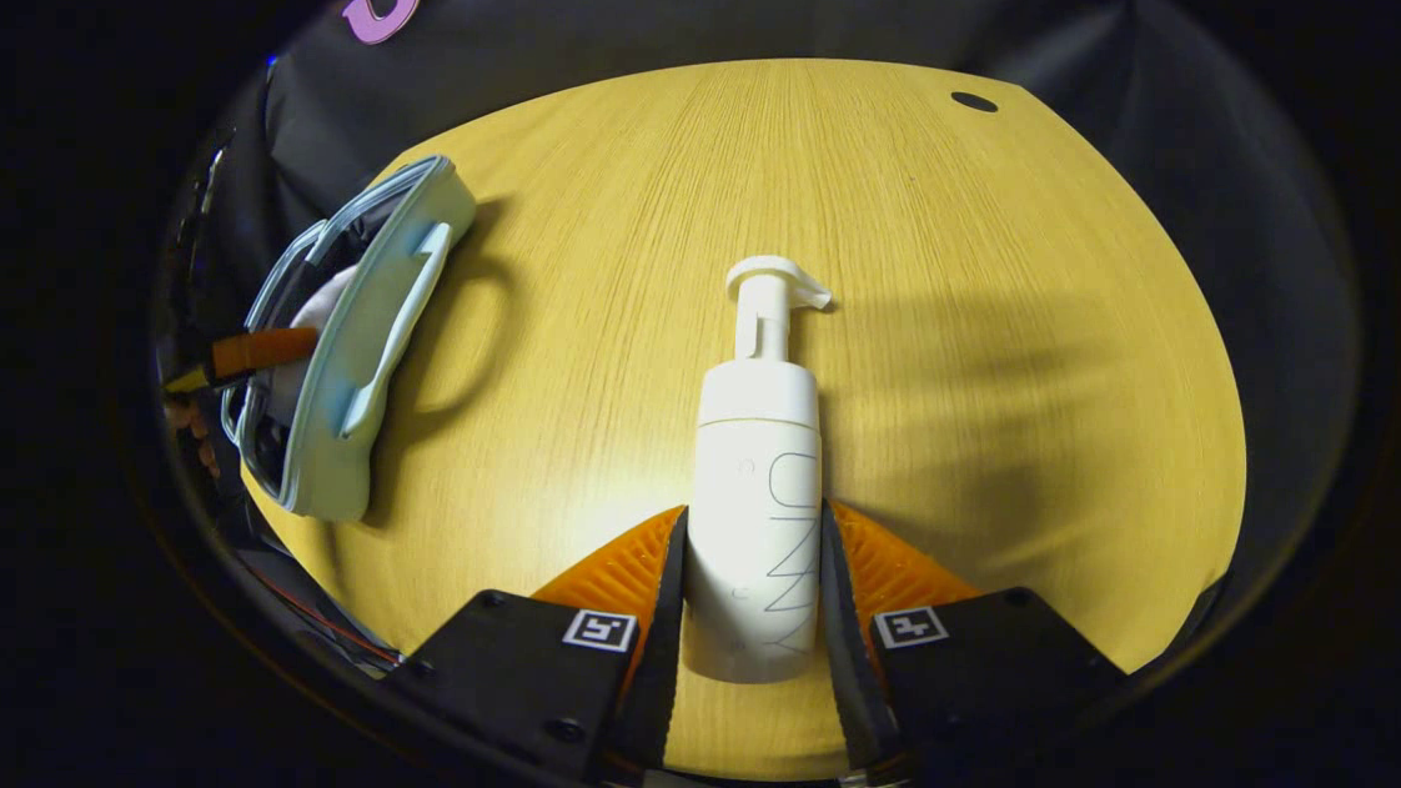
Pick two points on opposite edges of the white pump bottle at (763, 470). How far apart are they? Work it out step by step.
True size ≈ 4.3 cm
Edge pixels: (694, 467), (821, 473)
Size in pixels = √((821 - 694)² + (473 - 467)²) = 127 px
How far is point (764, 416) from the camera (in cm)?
12.9
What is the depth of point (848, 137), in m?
0.256
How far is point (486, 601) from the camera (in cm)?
6.0
